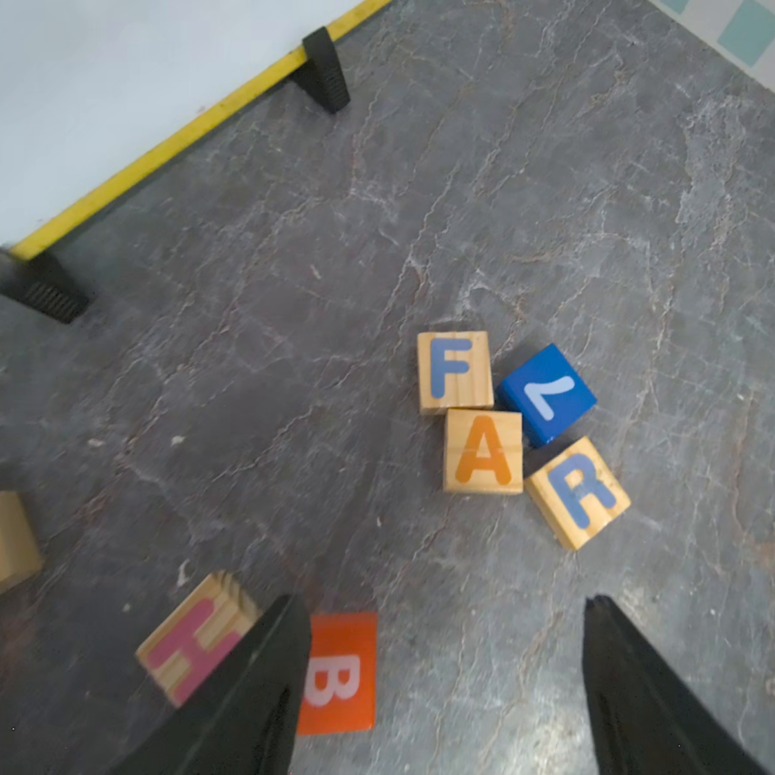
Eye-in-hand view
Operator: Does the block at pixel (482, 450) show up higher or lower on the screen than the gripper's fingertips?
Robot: Higher
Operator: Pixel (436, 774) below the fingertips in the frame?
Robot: Yep
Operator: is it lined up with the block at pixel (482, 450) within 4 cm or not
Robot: Yep
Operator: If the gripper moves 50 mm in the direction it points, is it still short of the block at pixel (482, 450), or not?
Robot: Yep
